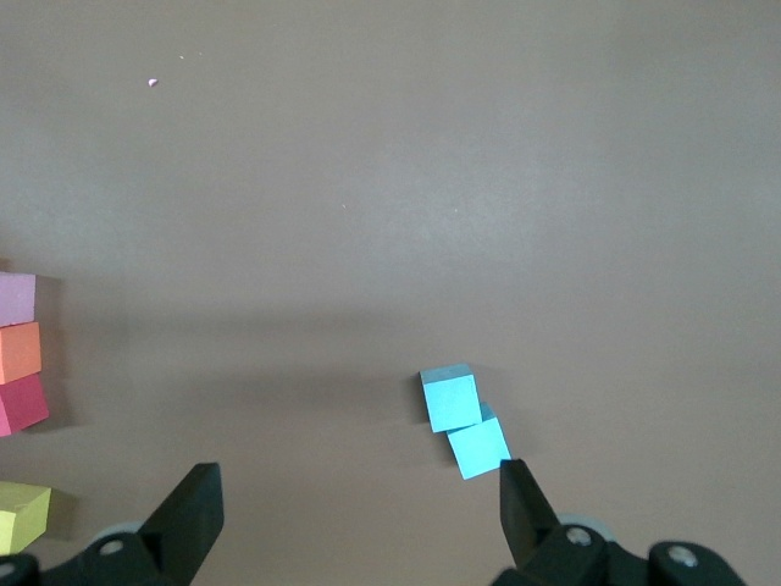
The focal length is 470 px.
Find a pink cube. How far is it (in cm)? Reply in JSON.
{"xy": [17, 287], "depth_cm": 57.8}
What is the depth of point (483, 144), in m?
0.573
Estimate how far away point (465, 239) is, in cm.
58.2
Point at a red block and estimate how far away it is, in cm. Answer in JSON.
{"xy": [22, 402], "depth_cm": 56.0}
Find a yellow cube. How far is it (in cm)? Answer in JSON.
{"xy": [22, 501], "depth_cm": 57.1}
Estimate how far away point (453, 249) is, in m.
0.583
